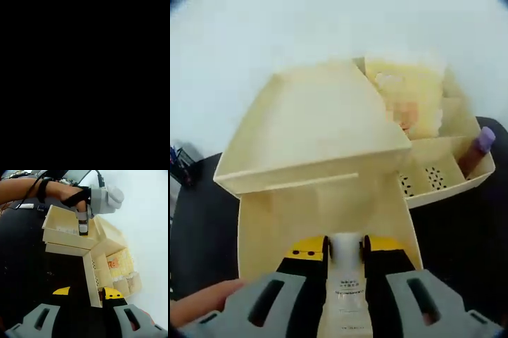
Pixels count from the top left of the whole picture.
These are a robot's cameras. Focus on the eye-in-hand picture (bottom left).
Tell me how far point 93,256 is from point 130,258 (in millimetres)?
163

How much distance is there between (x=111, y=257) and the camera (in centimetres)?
33.1

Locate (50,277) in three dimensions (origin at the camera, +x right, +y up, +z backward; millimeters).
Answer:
(-107, -74, -211)

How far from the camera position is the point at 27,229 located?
0.224 meters

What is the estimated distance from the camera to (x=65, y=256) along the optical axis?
0.281 metres

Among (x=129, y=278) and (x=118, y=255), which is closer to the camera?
(x=129, y=278)

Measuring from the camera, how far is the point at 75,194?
0.364ft

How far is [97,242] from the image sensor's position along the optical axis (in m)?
0.250

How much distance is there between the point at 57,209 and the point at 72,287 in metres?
0.283

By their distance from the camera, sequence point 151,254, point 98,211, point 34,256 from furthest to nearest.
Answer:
point 151,254
point 34,256
point 98,211

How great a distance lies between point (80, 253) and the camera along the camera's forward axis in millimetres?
298

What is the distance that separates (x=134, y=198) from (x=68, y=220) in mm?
465

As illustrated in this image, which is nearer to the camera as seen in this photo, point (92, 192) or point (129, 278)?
point (92, 192)

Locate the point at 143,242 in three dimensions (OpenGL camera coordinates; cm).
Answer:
(29.5, 5.7, -27.5)

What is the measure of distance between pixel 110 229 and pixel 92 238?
9.6 centimetres

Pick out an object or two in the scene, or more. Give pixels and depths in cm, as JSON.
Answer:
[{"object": "cream organizer", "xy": [110, 264], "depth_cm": 31.8}]

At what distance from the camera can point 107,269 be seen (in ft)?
0.932

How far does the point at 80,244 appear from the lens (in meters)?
0.239
